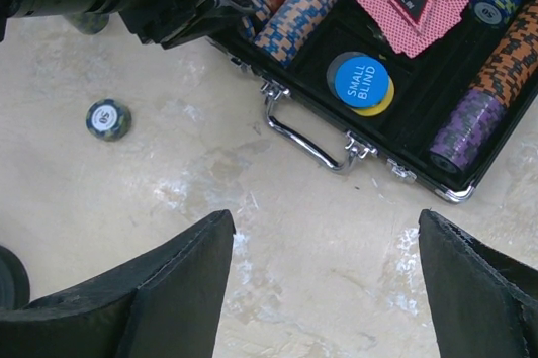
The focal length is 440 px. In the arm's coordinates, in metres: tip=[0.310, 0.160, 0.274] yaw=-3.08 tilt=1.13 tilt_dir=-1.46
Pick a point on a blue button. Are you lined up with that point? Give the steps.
Blue button: pixel (362, 75)
Where the gripper would land if lowered vertically: (353, 286)
Error right in the image ~ 0.013 m
Error up in the image ~ 0.186 m
Image right, in the arm's axes = (cos(yaw), sin(yaw)) = (cos(-3.08), sin(-3.08)) = (-0.998, -0.062)
Image up, in the arm's axes = (-sin(yaw), cos(yaw)) = (0.062, -0.998)
Move = error right * image right + error up * image up = 0.013 * (-0.998, -0.062) + 0.186 * (0.062, -0.998) = (-0.001, -0.186) m
Goal = tip + move = (0.310, 0.160) + (-0.001, -0.186) = (0.309, -0.026) m
Length of the move = sqrt((-0.001)**2 + (-0.186)**2) = 0.186 m
Lined up (within 0.02 m)? 0.186 >= 0.02, so no
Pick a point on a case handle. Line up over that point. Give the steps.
Case handle: pixel (276, 91)
Where the gripper would land if lowered vertically: (353, 286)
Error right in the image ~ -0.065 m
Error up in the image ~ 0.168 m
Image right, in the arm's axes = (cos(yaw), sin(yaw)) = (cos(-3.08), sin(-3.08)) = (-0.998, -0.062)
Image up, in the arm's axes = (-sin(yaw), cos(yaw)) = (0.062, -0.998)
Move = error right * image right + error up * image up = -0.065 * (-0.998, -0.062) + 0.168 * (0.062, -0.998) = (0.075, -0.164) m
Goal = tip + move = (0.310, 0.160) + (0.075, -0.164) = (0.385, -0.004) m
Length of the move = sqrt(0.075**2 + (-0.164)**2) = 0.180 m
Lined up before the move (within 0.02 m)? 0.180 >= 0.02, so no
